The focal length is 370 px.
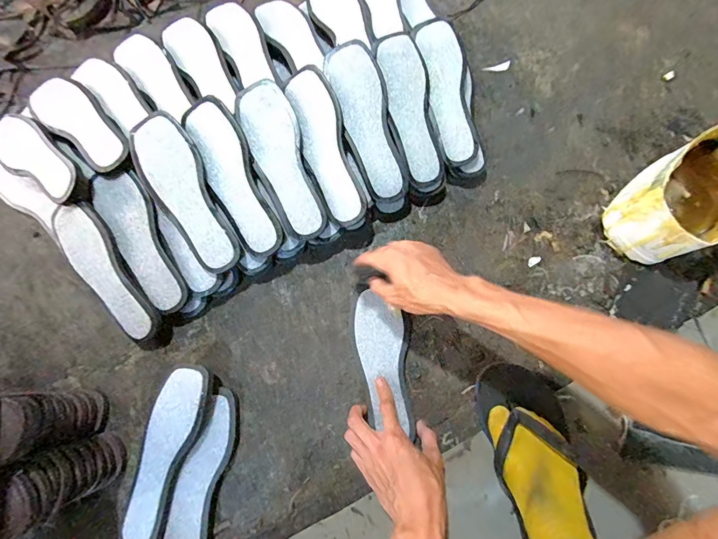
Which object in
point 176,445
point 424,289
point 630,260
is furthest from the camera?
point 630,260

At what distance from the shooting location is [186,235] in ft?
1.744

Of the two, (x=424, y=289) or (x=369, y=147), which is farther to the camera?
(x=369, y=147)

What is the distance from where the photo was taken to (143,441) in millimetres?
509

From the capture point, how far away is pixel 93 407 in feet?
1.678

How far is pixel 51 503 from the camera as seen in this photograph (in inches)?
15.67

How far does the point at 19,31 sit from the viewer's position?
683 millimetres

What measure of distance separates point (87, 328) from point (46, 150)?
10.64 inches

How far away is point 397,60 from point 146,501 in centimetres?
72.5

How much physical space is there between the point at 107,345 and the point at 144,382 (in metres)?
0.084

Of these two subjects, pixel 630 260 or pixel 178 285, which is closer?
pixel 178 285

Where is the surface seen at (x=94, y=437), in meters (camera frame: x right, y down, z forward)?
(-0.359, 0.227, 0.488)

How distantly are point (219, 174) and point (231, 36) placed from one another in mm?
254

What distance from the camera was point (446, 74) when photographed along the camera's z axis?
59.4 cm

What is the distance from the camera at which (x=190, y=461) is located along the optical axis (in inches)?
19.50

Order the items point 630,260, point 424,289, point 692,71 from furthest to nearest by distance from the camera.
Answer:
point 692,71 → point 630,260 → point 424,289

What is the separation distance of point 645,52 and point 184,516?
1.104m

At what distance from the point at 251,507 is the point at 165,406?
0.183 metres

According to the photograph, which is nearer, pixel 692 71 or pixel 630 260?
pixel 630 260

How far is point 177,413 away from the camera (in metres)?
0.502

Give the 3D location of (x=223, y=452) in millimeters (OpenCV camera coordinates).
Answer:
(-188, 254, 503)

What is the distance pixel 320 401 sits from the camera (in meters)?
0.545

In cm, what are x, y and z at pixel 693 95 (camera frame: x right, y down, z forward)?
(61.7, -32.0, 70.2)
